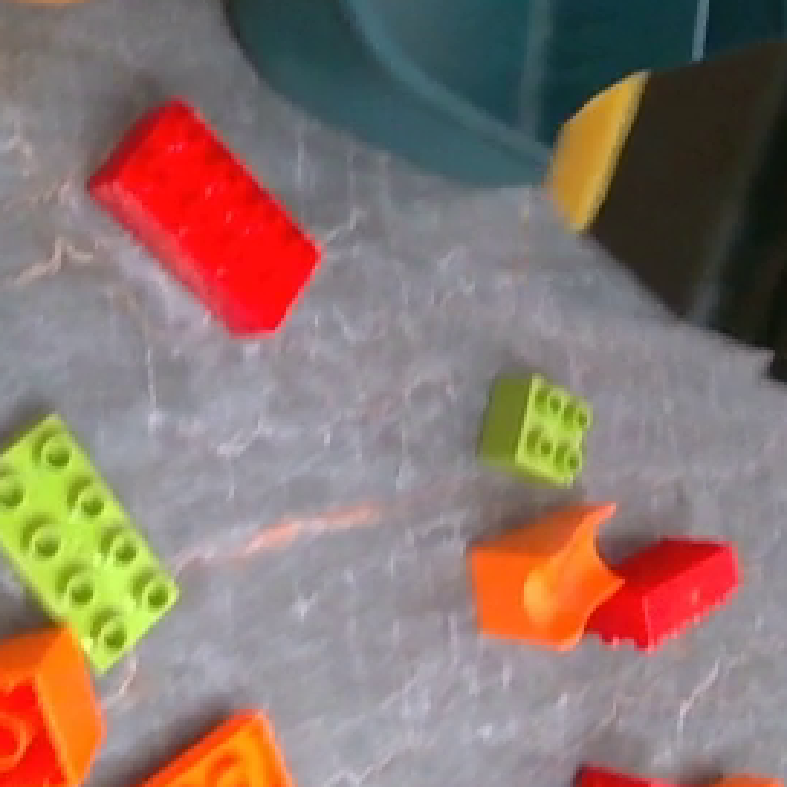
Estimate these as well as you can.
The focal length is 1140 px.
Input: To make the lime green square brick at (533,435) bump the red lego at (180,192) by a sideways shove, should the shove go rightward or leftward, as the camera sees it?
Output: leftward
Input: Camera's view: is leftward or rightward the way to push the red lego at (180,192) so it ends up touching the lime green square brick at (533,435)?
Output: rightward
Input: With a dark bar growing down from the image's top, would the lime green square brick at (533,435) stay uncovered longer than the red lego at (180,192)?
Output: yes
